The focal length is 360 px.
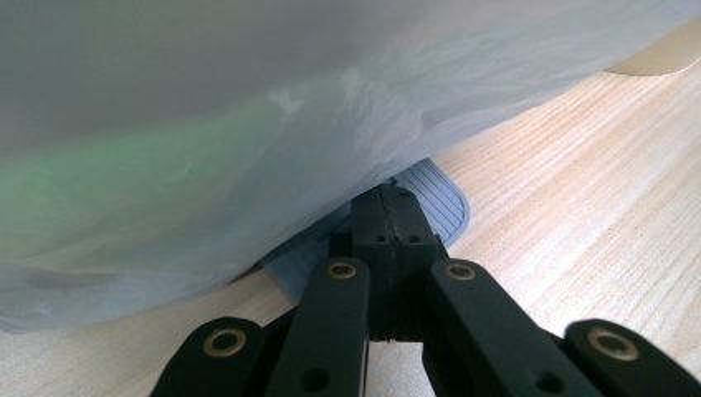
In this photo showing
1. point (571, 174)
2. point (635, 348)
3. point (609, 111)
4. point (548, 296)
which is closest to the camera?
point (635, 348)

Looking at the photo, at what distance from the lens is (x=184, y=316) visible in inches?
4.16

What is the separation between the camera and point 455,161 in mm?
149

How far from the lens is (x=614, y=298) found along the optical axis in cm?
12.5

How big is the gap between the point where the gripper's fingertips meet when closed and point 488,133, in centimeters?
7.8

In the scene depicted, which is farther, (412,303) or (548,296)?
(548,296)

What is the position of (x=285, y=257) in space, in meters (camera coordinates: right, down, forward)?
(-0.019, 0.017, 0.104)

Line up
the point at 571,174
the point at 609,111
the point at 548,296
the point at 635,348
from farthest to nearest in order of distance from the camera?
the point at 609,111 > the point at 571,174 > the point at 548,296 > the point at 635,348

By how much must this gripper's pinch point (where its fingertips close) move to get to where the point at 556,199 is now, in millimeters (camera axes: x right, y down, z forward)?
(74, -7, 31)

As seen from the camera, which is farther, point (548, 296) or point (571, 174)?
point (571, 174)

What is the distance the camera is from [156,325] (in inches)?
4.08

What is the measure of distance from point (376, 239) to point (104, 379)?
8.3 cm

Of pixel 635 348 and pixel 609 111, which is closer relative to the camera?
pixel 635 348

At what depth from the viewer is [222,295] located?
11.0 cm

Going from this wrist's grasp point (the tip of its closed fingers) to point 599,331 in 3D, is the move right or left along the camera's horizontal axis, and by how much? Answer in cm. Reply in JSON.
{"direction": "right", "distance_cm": 3.1}

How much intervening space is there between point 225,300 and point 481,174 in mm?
107

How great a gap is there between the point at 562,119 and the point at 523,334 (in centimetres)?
15.0

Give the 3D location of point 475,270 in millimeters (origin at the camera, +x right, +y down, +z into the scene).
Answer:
(26, 15, 73)

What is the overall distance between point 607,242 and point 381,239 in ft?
0.351

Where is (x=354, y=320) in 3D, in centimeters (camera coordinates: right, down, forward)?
(0.1, 2.0, 5.9)

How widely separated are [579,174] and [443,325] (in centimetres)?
12.5

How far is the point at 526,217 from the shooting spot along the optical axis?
13.8 centimetres

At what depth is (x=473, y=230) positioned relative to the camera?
0.132 m

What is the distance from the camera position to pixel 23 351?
0.096 meters

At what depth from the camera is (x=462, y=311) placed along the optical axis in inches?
2.38

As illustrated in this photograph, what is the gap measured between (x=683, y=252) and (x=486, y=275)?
0.403 feet

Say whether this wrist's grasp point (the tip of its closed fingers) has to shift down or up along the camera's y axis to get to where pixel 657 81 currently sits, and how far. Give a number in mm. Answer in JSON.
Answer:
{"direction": "up", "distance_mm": 72}
